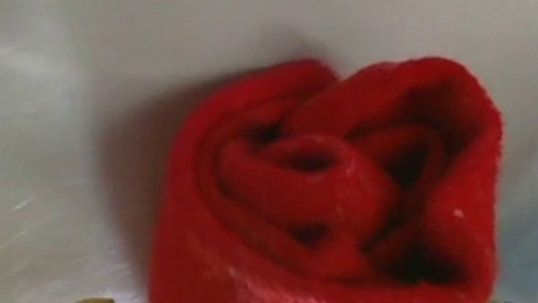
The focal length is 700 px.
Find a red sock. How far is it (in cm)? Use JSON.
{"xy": [326, 221], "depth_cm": 7.3}
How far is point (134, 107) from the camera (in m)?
0.08
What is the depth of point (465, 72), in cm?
7.8
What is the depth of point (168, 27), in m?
0.08
